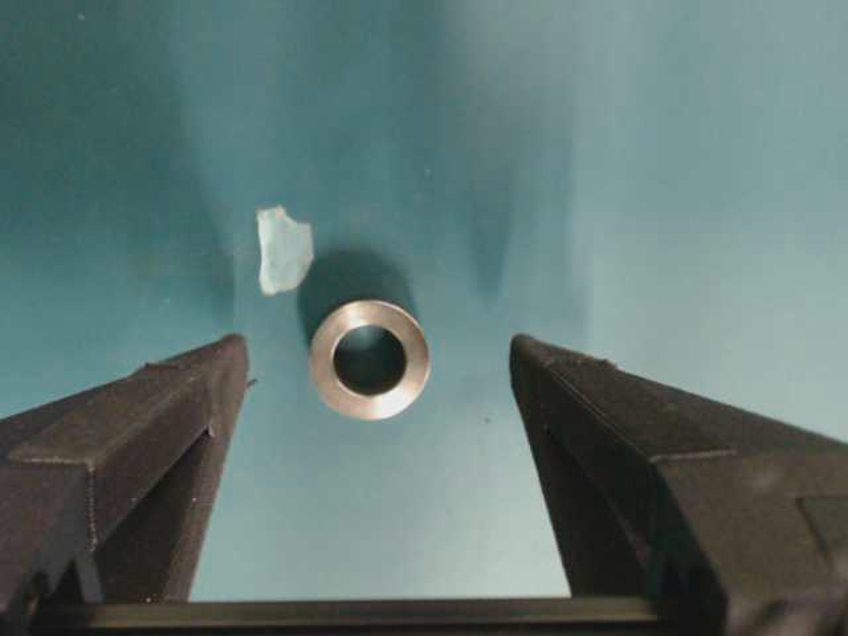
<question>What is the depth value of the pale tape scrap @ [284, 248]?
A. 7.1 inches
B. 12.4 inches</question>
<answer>A</answer>
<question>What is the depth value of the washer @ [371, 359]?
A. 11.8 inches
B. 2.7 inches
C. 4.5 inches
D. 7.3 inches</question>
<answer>D</answer>
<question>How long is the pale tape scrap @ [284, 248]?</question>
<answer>0.7 inches</answer>
